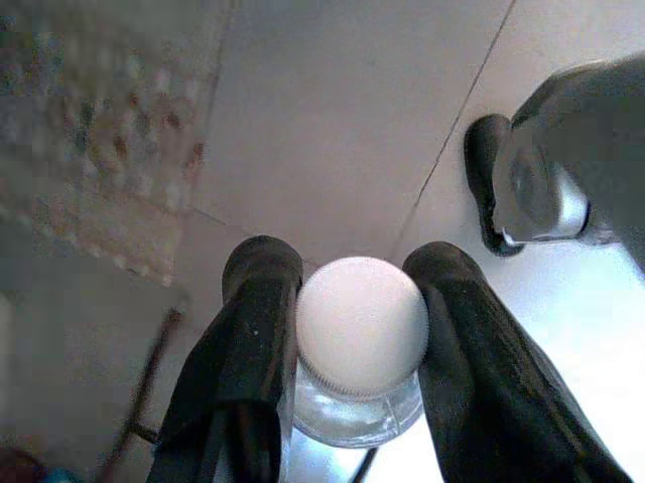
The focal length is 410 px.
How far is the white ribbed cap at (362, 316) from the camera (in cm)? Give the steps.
Actual size ≈ 2.8 cm
Endpoints: (362, 258), (362, 395)
Apparent size = 395 − 258 = 137 px
Distance = focal length × actual size ÷ apparent size = 410 × 2.8 ÷ 137 = 8.4 cm
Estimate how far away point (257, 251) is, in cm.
9.4
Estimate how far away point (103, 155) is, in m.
0.702
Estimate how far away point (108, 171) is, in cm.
71.0
